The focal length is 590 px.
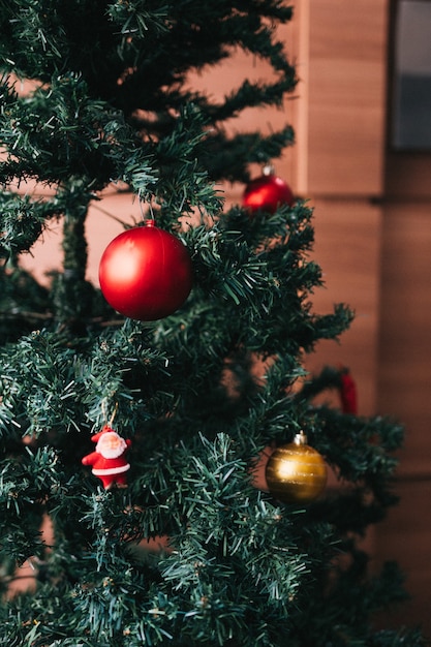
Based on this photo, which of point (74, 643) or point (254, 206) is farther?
point (254, 206)

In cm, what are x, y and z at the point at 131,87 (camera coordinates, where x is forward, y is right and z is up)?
(69, -10, 28)

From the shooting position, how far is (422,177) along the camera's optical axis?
1237 millimetres

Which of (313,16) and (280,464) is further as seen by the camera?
(313,16)

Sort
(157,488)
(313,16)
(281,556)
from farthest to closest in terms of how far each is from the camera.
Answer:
(313,16) → (157,488) → (281,556)

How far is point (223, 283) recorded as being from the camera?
21.5 inches

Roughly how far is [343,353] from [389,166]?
404 millimetres

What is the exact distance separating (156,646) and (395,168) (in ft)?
3.38

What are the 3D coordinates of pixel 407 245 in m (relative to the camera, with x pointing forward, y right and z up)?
(1.25, 0.41, 0.17)

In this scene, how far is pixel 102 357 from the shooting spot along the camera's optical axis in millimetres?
532

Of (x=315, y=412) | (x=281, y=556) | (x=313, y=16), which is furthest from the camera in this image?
(x=313, y=16)

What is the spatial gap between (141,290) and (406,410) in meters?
0.93

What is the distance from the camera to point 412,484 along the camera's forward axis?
1260 mm

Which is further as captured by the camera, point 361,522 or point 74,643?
point 361,522

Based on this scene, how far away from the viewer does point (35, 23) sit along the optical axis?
52 cm

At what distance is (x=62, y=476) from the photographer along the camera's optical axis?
54 cm

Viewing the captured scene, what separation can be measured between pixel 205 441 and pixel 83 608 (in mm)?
184

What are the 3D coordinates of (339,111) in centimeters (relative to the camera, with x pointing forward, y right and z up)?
(115, 24, 42)

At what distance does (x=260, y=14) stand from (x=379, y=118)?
20.0 inches

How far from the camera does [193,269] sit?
55cm

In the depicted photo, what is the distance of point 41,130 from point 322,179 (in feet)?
2.43

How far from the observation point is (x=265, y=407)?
64cm

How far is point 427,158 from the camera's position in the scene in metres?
1.24
